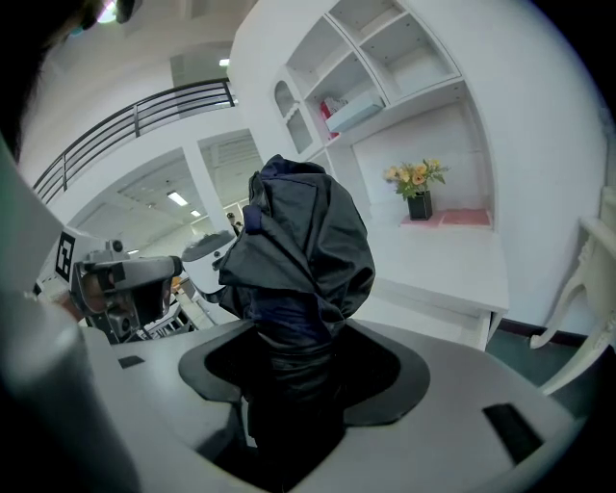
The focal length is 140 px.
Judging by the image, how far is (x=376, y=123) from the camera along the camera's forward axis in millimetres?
514

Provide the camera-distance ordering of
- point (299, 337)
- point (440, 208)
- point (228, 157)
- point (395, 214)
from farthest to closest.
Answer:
point (228, 157), point (395, 214), point (440, 208), point (299, 337)

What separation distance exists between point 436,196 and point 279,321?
2.888 ft

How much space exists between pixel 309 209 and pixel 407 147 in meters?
0.85

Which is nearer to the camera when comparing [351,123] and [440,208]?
[351,123]

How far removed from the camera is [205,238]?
1009 mm

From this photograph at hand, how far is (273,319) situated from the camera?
0.09m

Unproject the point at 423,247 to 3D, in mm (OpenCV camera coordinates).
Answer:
(396, 1, 413)

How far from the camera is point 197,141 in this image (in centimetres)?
139.0

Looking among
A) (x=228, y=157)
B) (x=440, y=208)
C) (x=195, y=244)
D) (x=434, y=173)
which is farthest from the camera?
(x=228, y=157)

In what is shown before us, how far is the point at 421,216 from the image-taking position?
1.815 ft

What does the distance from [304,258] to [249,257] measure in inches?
1.40

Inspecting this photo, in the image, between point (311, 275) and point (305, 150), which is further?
point (305, 150)

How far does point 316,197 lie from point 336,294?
69mm

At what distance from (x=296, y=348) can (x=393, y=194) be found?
944 mm

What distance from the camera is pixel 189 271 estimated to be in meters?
0.97

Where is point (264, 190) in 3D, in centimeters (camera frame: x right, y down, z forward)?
(-3.0, -4.1, 9.8)

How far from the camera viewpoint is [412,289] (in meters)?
0.32

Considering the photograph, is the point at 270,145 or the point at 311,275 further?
the point at 270,145

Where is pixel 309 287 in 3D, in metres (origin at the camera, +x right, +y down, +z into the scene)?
(0.002, 0.026, 0.092)

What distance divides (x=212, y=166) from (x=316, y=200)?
130.17 inches

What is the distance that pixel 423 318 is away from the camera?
0.33m

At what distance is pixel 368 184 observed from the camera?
0.87m
